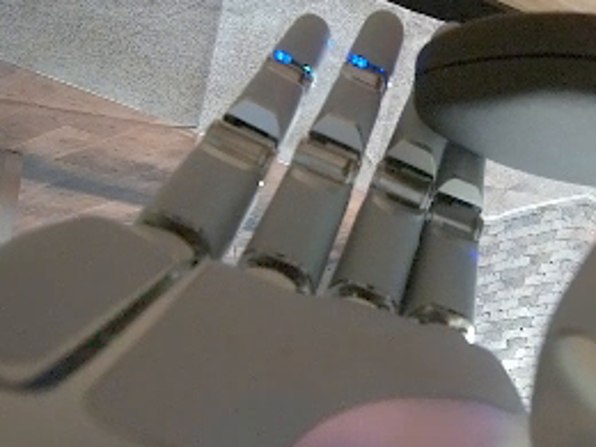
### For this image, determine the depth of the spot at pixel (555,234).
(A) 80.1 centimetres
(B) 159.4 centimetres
A

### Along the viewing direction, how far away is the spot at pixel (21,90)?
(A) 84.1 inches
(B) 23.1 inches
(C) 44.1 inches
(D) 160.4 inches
B

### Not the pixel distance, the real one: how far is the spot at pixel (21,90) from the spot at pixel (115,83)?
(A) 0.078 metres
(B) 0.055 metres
A

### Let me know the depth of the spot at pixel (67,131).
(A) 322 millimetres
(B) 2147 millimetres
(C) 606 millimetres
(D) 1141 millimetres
C

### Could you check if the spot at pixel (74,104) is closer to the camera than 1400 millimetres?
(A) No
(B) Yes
B

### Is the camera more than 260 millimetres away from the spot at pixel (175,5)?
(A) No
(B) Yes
B

